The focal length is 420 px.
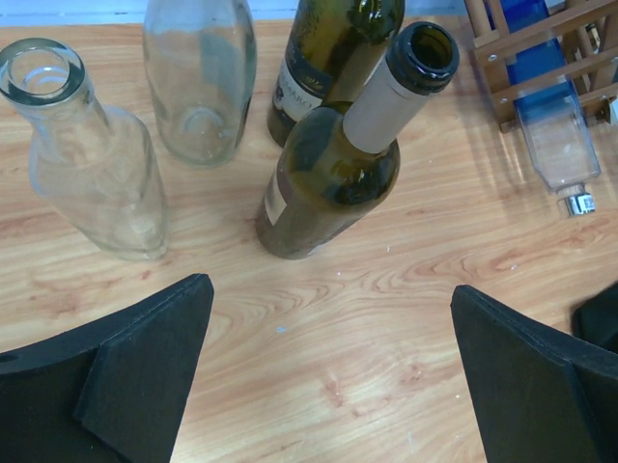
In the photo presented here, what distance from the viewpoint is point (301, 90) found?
34.7 cm

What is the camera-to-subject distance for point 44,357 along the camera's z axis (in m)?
0.077

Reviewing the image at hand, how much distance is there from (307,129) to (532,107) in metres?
0.334

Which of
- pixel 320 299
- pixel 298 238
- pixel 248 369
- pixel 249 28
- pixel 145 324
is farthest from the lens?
pixel 320 299

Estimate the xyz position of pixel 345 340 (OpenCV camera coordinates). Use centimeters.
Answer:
(3.7, 11.0, 42.1)

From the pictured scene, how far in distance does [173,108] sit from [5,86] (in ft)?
0.553

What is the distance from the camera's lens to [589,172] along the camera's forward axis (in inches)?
16.16

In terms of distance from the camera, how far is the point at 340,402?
405 millimetres

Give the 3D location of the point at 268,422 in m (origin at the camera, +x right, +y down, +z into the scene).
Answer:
(-0.037, 0.178, 0.386)

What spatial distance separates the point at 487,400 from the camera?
0.110 metres

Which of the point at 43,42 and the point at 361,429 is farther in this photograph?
the point at 361,429

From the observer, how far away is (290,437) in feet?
1.271

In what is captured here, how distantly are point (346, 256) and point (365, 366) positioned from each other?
0.115 metres

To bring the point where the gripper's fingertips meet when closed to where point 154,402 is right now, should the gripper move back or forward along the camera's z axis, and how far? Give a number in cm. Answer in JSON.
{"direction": "back", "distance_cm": 4.2}

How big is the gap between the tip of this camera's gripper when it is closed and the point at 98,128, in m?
0.125

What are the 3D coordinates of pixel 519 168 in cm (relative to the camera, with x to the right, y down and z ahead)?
(27.4, -8.3, 52.8)

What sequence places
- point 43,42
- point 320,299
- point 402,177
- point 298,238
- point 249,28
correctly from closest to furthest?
1. point 43,42
2. point 249,28
3. point 298,238
4. point 320,299
5. point 402,177

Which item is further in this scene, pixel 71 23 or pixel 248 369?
pixel 71 23

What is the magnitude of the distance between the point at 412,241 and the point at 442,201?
0.067 metres

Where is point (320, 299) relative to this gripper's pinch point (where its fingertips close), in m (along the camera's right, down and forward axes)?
(0.004, 0.049, 0.277)

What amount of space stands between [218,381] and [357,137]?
0.275 meters

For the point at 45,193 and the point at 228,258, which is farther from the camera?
the point at 228,258

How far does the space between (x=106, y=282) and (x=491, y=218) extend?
42.7cm

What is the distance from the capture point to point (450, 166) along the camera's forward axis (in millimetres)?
503

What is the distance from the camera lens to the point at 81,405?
76 millimetres

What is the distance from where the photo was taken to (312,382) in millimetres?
404

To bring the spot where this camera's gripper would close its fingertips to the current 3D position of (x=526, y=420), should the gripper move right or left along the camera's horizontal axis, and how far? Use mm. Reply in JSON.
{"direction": "right", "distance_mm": 40}
